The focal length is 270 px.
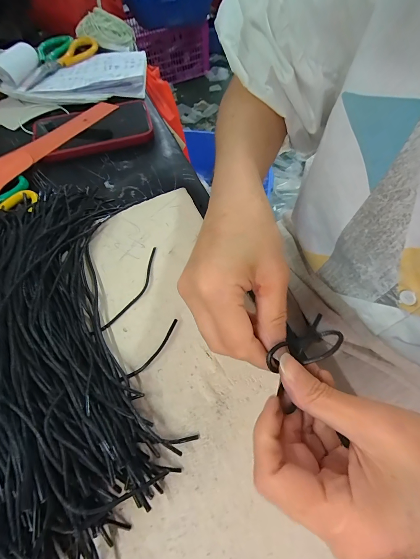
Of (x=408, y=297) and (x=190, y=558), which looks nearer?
(x=190, y=558)

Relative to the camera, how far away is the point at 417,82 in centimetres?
17.2

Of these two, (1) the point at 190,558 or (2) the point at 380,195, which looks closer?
(1) the point at 190,558

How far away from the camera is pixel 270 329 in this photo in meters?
0.17

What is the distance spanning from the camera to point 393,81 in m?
0.18

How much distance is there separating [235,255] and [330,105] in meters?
0.19

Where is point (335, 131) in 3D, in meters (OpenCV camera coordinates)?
(0.100, -0.118, 0.217)

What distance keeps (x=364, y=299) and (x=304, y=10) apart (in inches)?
9.51

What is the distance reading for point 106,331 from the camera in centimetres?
24.5

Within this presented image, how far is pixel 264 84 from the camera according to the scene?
0.824 feet

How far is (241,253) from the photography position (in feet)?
0.51

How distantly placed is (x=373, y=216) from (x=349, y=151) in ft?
0.18

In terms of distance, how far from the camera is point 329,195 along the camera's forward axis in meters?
0.24

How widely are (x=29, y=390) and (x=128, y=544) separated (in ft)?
0.40

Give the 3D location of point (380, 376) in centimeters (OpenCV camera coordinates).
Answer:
(19.8, 11.2, 31.6)

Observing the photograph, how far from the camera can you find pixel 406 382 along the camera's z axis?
0.31 m

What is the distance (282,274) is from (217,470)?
0.15m

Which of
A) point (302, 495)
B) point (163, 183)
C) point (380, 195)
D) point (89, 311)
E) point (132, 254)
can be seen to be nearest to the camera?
point (302, 495)

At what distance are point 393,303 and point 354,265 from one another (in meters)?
0.05

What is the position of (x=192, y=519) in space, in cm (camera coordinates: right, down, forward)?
(-1.2, 16.3, 18.4)

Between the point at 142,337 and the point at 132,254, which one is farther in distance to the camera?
the point at 132,254

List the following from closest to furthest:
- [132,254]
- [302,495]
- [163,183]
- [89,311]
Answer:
[302,495], [89,311], [132,254], [163,183]

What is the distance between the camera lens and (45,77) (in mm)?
457
